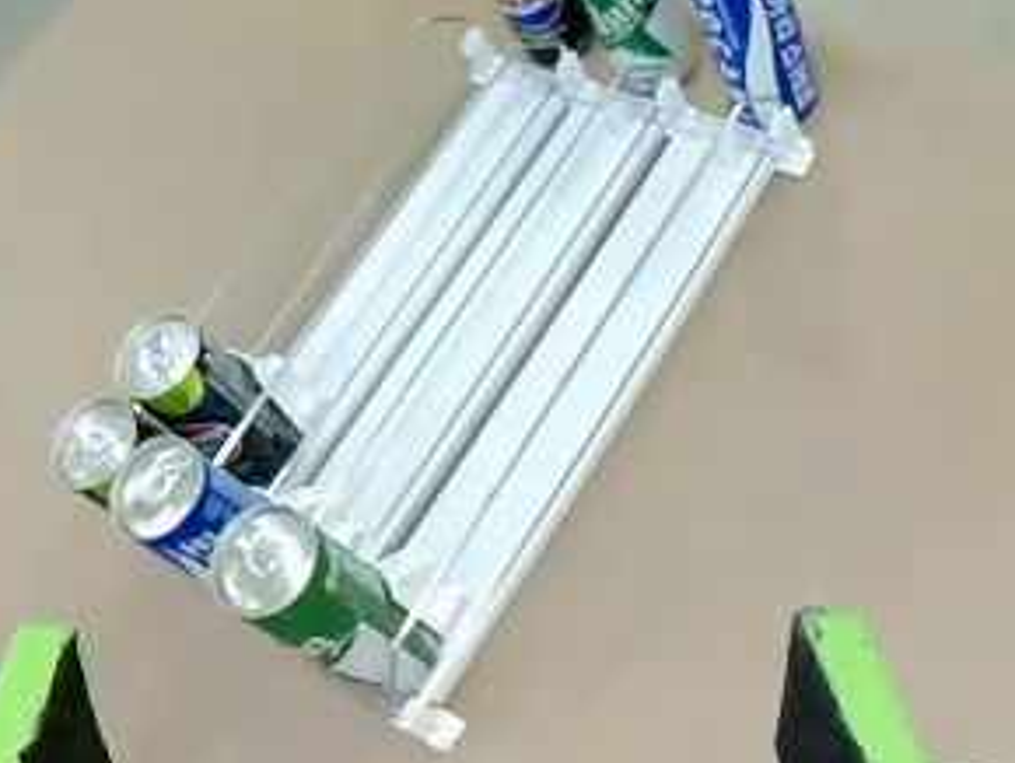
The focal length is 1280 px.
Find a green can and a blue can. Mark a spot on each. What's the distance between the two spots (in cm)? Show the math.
Green can: at (281, 579), depth: about 51.1 cm
Blue can: at (173, 502), depth: about 55.7 cm
Gap across the image: about 6.0 cm
Depth gap = 55.7 - 51.1 = 4.6 cm
Distance = sqrt(gap across the image^2 + depth gap^2) = sqrt(6.0^2 + 4.6^2) = 7.6 cm
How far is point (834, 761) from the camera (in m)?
0.12
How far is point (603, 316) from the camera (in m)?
0.69
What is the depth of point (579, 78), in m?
0.77
